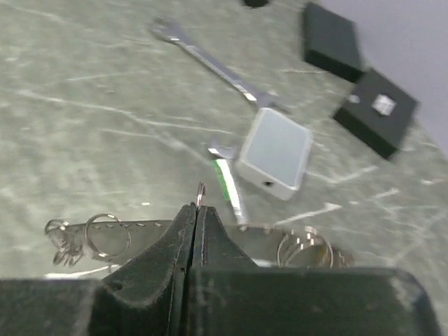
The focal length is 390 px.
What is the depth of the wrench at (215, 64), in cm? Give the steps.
Physical span ≈ 21.0 cm
Endpoints: (154, 20), (279, 110)
Span in pixels = √((279 − 154)² + (110 − 20)²) = 154 px
Depth = focal length × physical span / span in pixels = 390 × 21.0 / 154 = 53.2 cm
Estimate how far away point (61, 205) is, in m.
0.329
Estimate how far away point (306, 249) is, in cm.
39.7
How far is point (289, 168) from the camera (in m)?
0.427
